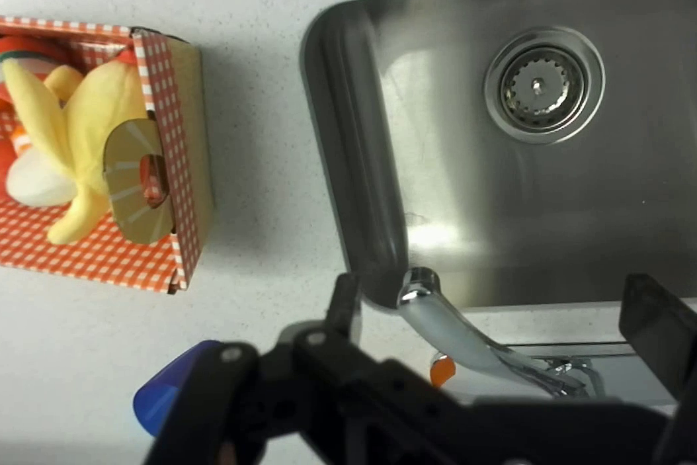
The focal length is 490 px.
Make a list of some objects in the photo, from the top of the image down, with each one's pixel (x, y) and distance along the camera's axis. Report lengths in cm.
1. metal sink drain: [544, 86]; 49.9 cm
2. yellow plush banana: [71, 122]; 29.5 cm
3. silver metal faucet: [420, 301]; 26.8 cm

